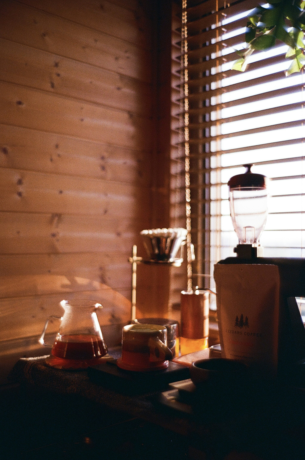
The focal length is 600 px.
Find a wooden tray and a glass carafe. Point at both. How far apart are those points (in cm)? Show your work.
Wooden tray: pixel (136, 378), depth ≈ 105.3 cm
Glass carafe: pixel (77, 337), depth ≈ 117.4 cm
Offset across the image ≈ 13.0 cm
Depth offset = 117.4 − 105.3 = 12.1 cm
Distance = √(offset across the image² + depth offset²) = √(13.0² + 12.1²) = 17.8 cm
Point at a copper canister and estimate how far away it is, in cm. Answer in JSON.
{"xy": [194, 314], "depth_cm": 128.5}
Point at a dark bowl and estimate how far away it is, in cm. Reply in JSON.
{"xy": [216, 370], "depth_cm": 96.0}
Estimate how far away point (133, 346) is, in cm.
109.7
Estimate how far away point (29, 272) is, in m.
1.484
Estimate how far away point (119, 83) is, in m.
1.715
